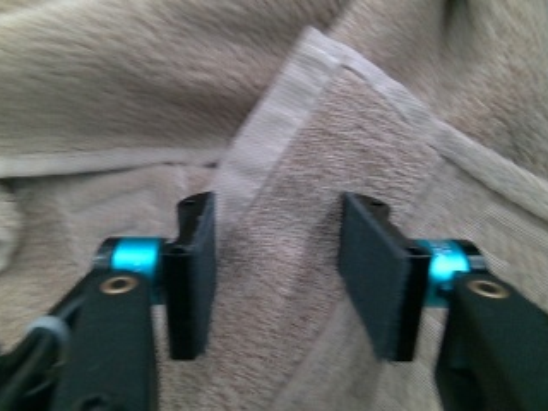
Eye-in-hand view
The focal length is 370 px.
Question: camera to pixel (59, 319) distance pls
Measure in centimeters.
Answer: Roughly 6.4 cm

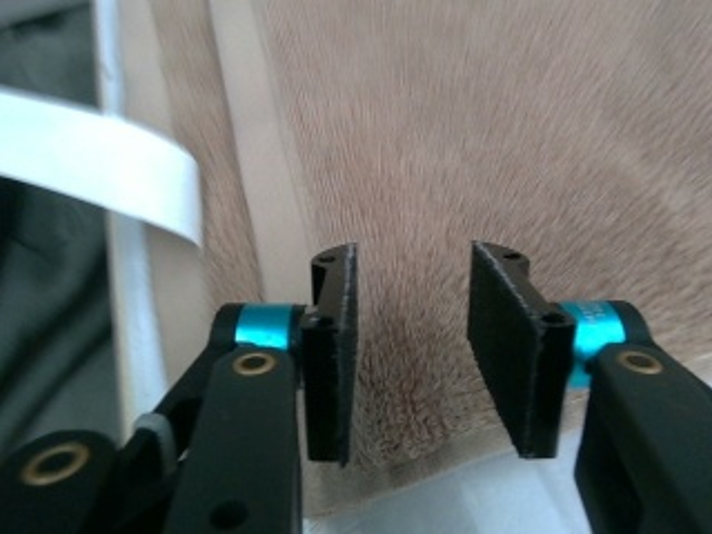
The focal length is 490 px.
Question: camera to pixel (45, 54) distance pls
Measure in centimeters.
Answer: Roughly 33.1 cm

